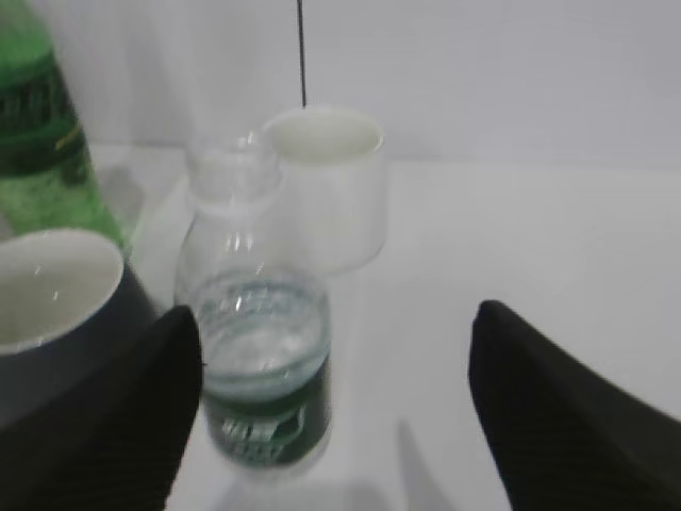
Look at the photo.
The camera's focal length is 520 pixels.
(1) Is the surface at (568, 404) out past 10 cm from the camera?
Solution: nope
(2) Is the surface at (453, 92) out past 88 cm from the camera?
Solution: nope
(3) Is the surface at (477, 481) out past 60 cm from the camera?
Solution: nope
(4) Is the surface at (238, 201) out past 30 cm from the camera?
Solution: nope
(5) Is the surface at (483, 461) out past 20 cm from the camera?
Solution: yep
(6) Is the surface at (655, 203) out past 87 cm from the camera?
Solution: nope
